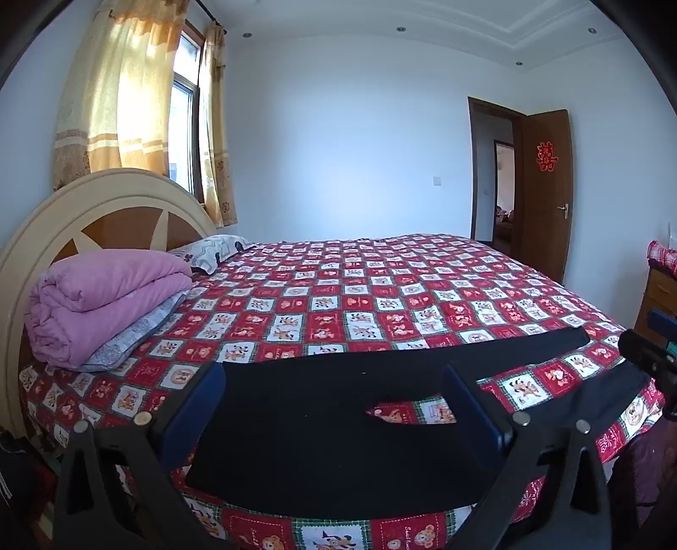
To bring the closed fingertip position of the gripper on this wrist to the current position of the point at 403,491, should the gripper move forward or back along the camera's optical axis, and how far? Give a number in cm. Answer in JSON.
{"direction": "forward", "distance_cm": 11.2}

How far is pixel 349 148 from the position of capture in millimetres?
2257

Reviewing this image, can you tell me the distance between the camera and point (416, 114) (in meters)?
2.107

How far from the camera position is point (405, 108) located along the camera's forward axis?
6.858 feet

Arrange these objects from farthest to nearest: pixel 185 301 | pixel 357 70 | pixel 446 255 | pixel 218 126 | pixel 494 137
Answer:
pixel 494 137
pixel 357 70
pixel 218 126
pixel 446 255
pixel 185 301

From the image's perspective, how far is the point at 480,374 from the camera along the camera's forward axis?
43.0 centimetres

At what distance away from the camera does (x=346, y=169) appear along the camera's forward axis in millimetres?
2337

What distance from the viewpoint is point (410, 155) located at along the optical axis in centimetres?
228.0

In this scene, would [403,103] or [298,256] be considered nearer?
[298,256]

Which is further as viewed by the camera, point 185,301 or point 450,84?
point 450,84

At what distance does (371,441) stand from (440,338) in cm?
34.2

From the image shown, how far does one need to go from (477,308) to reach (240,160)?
8.084 ft

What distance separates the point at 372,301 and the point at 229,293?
481 mm

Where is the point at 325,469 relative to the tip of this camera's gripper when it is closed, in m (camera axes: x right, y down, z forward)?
(-0.007, 0.201, 0.148)

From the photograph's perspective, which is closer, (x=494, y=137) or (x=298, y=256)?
(x=298, y=256)

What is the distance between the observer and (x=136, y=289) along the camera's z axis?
1.840 feet

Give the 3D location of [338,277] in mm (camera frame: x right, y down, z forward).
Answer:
(28, -44, 998)

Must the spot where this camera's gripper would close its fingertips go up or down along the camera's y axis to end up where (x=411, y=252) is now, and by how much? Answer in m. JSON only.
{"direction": "up", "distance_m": 0.230}

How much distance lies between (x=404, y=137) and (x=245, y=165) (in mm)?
1618

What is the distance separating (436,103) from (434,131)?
343 mm

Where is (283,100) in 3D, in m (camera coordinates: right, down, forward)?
(-0.474, -1.875, 2.043)

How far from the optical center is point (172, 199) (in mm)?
1210

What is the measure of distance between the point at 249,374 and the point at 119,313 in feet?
1.238

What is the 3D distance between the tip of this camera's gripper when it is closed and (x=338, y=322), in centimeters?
53.6

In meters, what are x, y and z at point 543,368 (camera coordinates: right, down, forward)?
(0.447, 0.167, 0.389)

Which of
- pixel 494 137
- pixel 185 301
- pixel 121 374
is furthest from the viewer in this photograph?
pixel 494 137

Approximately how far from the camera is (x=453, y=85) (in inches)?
76.38
